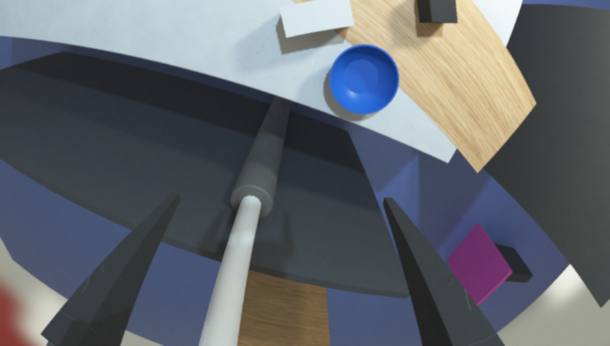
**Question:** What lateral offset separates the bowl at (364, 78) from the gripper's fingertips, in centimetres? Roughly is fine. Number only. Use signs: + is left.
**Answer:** -12

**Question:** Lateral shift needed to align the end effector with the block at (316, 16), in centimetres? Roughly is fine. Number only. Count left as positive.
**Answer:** -3

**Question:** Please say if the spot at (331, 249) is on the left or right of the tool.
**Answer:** right

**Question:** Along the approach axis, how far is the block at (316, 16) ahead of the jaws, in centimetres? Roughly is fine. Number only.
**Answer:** 29

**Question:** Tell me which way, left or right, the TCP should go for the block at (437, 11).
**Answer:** right

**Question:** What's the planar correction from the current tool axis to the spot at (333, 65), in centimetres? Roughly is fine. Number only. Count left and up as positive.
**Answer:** -6, 3

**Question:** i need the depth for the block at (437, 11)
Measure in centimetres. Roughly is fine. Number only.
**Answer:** 31

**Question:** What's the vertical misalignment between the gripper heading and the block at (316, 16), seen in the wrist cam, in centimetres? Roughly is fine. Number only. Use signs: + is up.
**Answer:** 10

